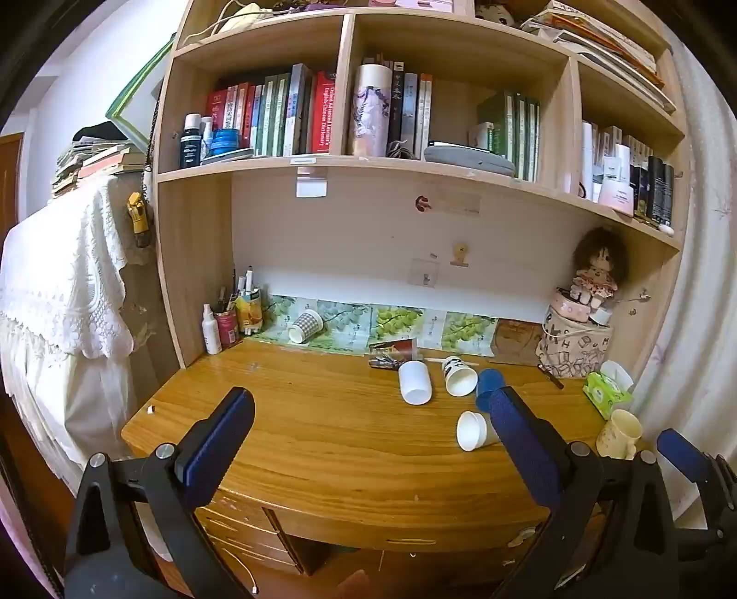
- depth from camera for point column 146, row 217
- ~43 cm
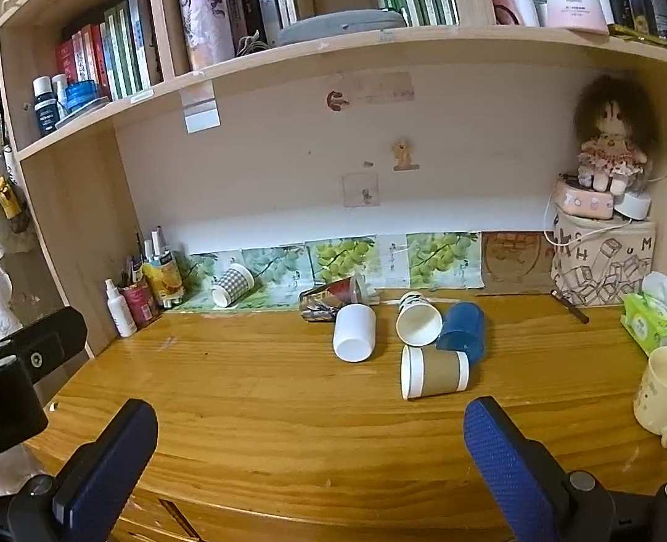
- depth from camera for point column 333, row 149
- ~73 cm
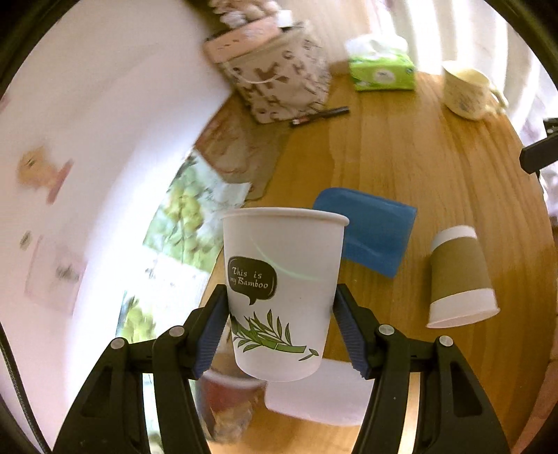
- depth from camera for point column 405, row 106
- ~29 cm
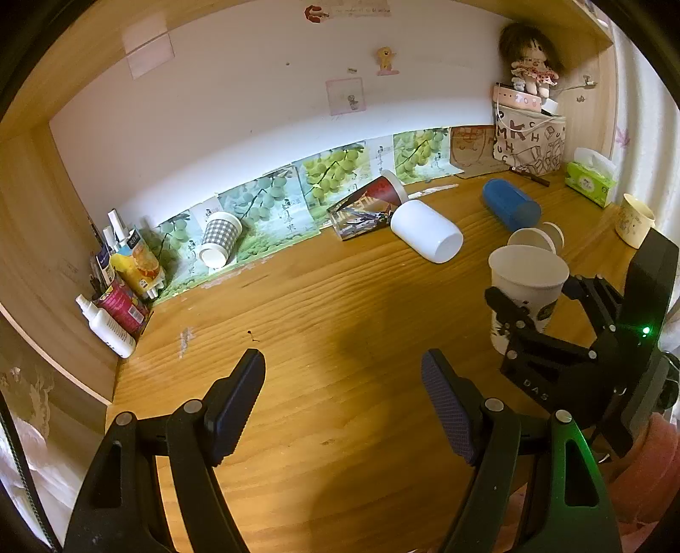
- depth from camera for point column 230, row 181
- ~43 cm
